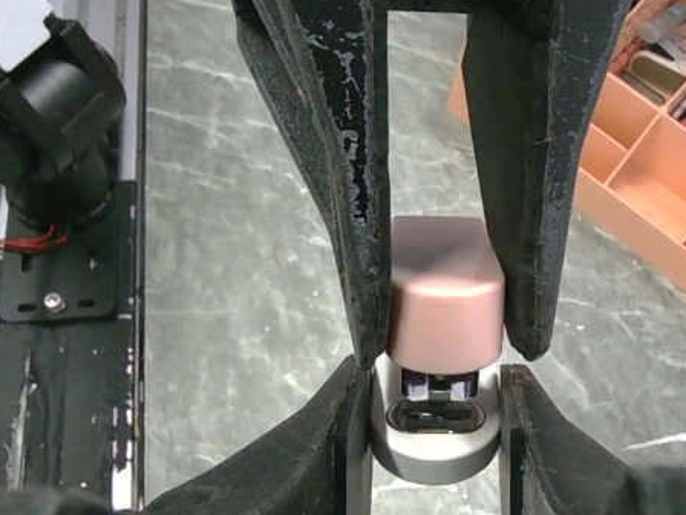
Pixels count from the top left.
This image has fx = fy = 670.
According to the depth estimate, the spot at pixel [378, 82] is 10.2 centimetres from the camera.
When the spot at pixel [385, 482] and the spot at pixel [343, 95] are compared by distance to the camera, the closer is the spot at pixel [343, 95].
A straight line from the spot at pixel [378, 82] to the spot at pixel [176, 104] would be 51.9 centimetres long.
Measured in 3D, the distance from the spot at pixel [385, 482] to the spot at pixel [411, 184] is 25.0 centimetres.
